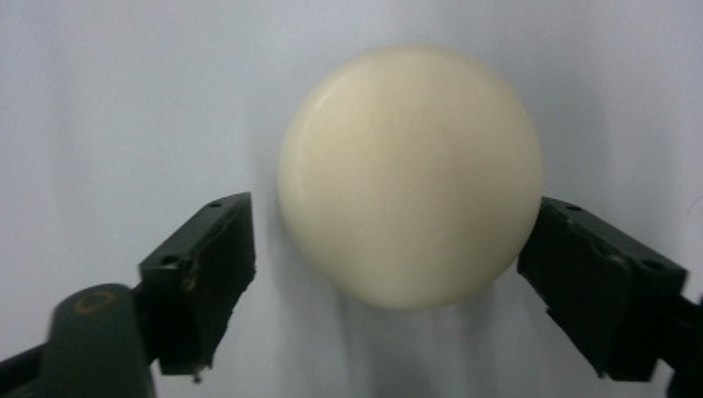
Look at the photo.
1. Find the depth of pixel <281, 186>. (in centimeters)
Pixel <281, 186> appears at a camera distance of 8.9 centimeters.
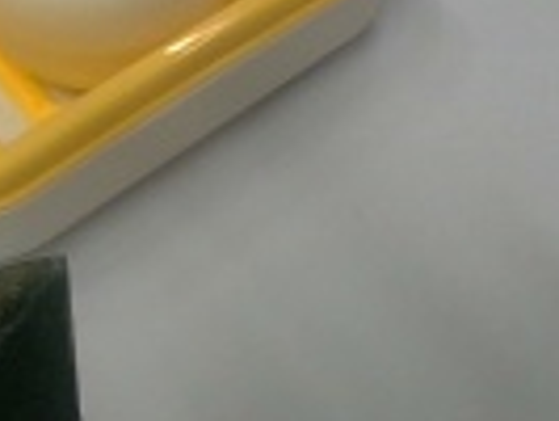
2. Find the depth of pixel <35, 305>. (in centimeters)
Pixel <35, 305> appears at a camera distance of 8.5 centimeters.
